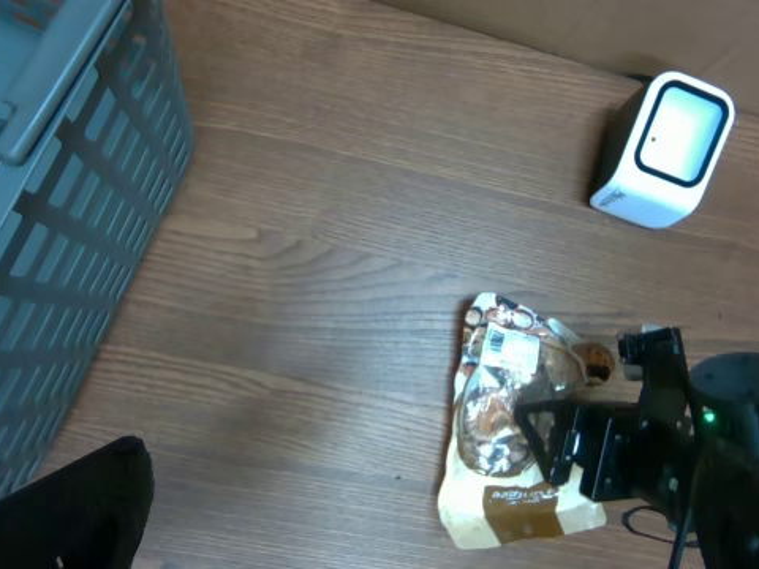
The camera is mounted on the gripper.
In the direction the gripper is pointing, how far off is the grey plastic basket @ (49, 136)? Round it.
~13 cm.

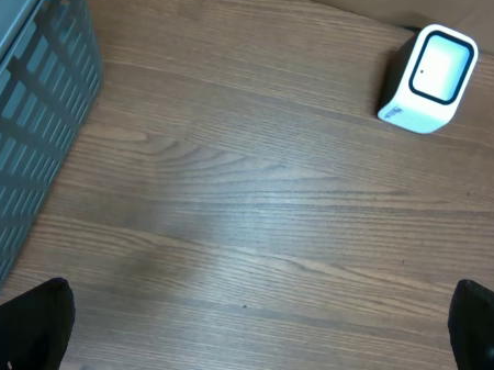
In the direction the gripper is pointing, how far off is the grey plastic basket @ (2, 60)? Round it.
~13 cm.

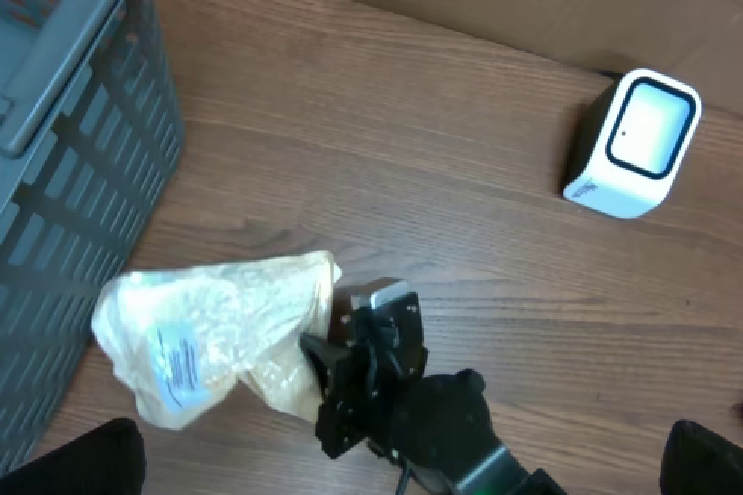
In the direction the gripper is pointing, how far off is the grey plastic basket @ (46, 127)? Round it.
~13 cm.

